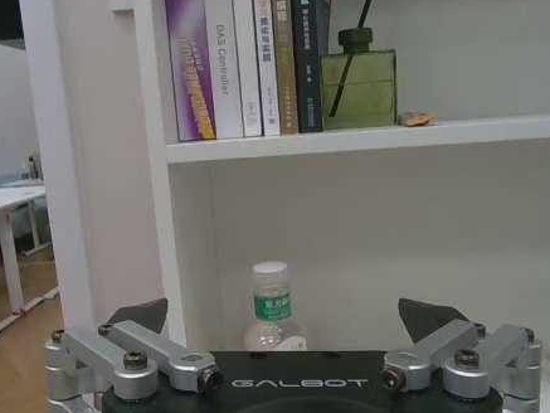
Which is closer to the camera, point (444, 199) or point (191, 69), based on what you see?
point (191, 69)

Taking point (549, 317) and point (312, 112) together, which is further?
point (549, 317)

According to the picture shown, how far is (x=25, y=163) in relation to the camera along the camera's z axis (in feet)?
14.849

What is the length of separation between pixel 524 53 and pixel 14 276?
9.969ft

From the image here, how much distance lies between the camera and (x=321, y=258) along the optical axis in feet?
2.500

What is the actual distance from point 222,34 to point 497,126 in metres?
0.298

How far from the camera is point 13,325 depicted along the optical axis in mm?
2896

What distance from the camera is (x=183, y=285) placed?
0.539 m

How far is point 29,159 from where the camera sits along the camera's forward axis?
457.1 cm

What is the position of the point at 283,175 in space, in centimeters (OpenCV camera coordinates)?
(1.2, -4.6, 74.0)

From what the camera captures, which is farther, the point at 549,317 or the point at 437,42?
the point at 549,317

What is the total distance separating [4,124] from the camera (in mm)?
4627

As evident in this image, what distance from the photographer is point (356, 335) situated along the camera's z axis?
78.2 cm

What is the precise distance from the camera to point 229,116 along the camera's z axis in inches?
21.53

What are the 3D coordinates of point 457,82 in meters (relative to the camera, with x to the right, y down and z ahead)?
(0.259, -0.177, 0.707)

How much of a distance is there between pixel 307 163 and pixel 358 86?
17.1cm

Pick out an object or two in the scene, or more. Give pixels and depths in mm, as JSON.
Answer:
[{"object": "small bottle", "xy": [268, 306], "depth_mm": 543}]

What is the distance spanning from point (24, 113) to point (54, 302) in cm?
256.5
